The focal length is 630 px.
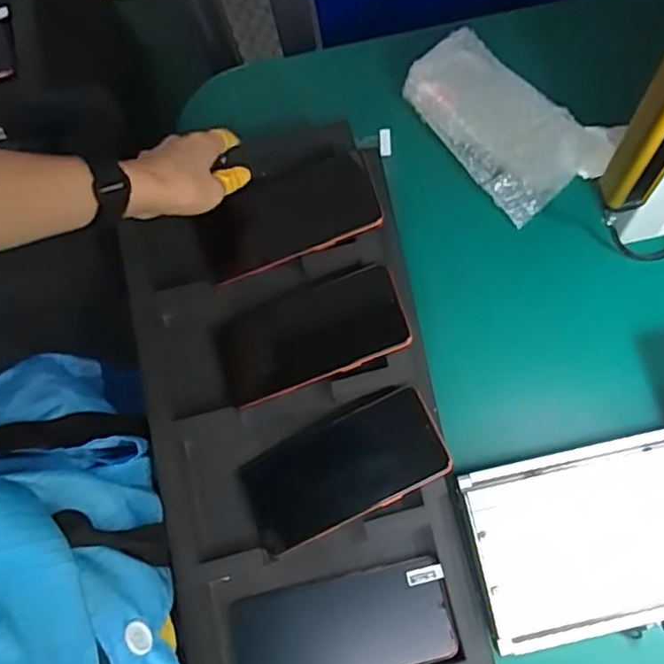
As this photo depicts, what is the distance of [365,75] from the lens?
2.111 ft

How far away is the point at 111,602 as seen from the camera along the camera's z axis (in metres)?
0.373

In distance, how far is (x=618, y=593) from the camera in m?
0.413

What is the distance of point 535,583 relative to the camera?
422 millimetres

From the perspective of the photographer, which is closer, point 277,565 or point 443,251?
point 277,565

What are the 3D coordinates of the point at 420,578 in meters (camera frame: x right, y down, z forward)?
(0.067, 0.187, 0.461)

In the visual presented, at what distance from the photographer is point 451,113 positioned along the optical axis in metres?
0.595

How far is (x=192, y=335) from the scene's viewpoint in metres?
0.550

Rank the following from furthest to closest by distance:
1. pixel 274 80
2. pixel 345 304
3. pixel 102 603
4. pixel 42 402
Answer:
1. pixel 274 80
2. pixel 345 304
3. pixel 42 402
4. pixel 102 603

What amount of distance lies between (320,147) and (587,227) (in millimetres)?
257

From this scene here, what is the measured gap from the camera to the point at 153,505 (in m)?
0.481

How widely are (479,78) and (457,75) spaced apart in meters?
0.021

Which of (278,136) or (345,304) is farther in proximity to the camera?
(278,136)

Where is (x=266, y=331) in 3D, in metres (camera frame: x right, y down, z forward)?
(-0.053, 0.001, 0.542)

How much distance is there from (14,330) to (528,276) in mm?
502

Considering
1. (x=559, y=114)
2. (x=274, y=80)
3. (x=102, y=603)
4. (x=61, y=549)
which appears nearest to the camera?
(x=61, y=549)

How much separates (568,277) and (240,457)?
33.8cm

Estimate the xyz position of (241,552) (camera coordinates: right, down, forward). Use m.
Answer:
(-0.070, 0.171, 0.486)

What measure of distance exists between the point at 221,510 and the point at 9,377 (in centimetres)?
18.4

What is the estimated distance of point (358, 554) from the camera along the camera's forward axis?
19.03 inches

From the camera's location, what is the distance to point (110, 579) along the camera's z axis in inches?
15.10

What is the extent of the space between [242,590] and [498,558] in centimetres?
20.2

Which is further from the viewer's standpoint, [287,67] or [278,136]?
[287,67]
